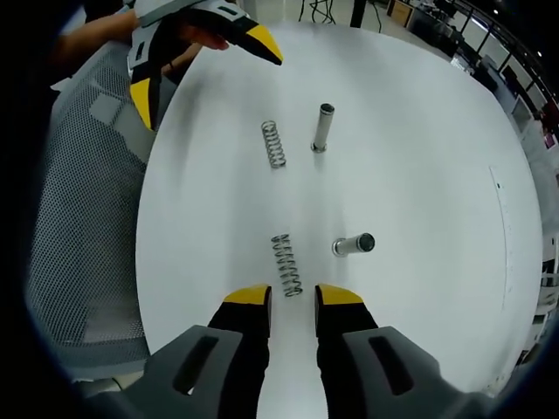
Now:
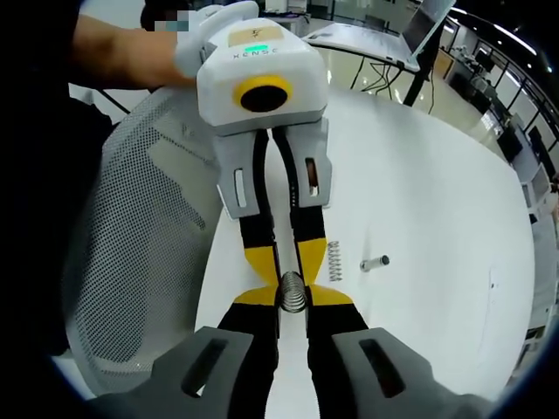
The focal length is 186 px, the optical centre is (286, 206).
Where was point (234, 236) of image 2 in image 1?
[163, 152]
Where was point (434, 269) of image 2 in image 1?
[417, 149]
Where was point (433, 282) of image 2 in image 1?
[422, 164]
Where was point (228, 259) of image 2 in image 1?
[157, 177]
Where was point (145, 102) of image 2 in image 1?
[84, 66]
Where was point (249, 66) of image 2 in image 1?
out of view
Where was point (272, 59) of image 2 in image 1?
out of view
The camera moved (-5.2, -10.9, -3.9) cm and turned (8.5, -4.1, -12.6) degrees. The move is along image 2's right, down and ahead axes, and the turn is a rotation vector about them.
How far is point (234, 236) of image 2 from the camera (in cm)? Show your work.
In image 1: (163, 152)
Lens distortion: too large to triangulate
Depth ≈ 24.6 cm
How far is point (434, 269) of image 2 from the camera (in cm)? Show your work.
In image 1: (417, 149)
Lens distortion: too large to triangulate
Depth ≈ 21.7 cm
